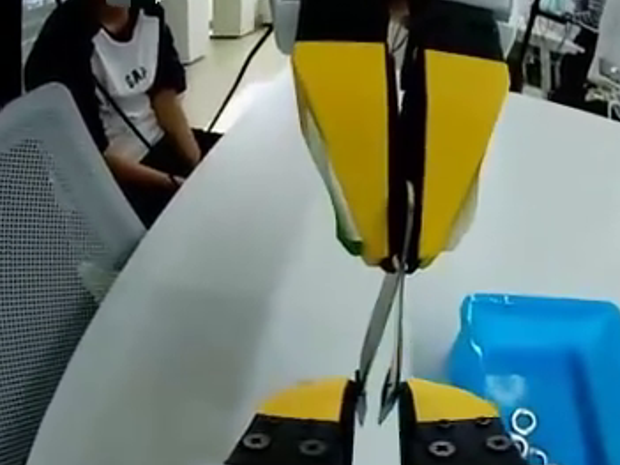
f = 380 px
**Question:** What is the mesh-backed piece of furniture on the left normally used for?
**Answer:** Sitting on

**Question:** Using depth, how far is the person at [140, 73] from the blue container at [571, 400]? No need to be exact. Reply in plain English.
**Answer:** Approximately 0.88 meters.

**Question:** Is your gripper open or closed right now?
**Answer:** The gripper at the bottom of the view is nearly closed, with its jaws around the tips of a thin metal tool.

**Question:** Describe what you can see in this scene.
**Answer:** Two yellow and black grippers face each other over a white table, with a slim metal tool that looks like tweezers between them. A blue container holding some small white rings sits on the right side. On the left, a person in a black and white top is sitting near a mesh-backed chair.

